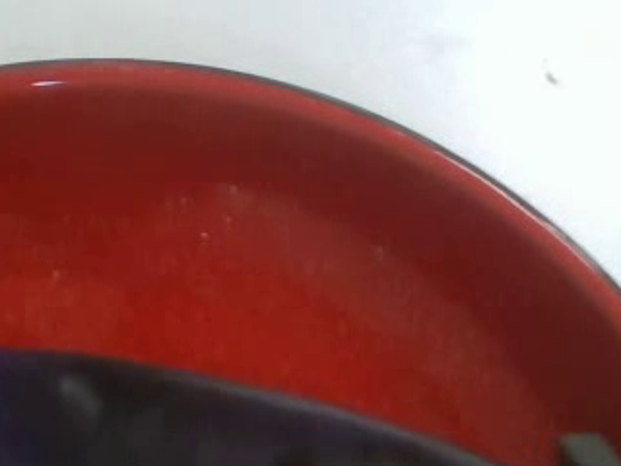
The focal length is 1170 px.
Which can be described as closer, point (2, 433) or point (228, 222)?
point (2, 433)

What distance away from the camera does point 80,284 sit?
0.914 ft

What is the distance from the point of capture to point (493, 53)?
0.35 metres

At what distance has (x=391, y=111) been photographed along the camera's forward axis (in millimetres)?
330

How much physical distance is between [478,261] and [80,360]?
0.332 feet

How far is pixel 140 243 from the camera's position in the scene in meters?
0.29

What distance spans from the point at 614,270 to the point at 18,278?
0.496 ft

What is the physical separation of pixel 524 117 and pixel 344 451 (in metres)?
0.15

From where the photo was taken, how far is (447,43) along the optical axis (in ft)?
1.15

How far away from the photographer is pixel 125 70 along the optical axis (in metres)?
0.28

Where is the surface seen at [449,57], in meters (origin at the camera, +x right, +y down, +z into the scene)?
(0.040, -0.050, 0.347)

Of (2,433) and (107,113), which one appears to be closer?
(2,433)

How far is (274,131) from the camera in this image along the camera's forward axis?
0.952 ft

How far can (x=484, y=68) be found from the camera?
0.35 m

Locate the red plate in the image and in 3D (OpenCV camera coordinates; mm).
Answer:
[189, 191], at (-30, -11, 293)

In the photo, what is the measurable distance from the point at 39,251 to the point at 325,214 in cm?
7.1

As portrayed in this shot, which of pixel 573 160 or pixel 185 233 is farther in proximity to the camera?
pixel 573 160

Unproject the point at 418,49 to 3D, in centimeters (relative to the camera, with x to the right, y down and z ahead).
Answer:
(3.1, -5.3, 34.6)

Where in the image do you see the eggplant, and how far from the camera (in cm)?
(92, 433), 22.0 cm
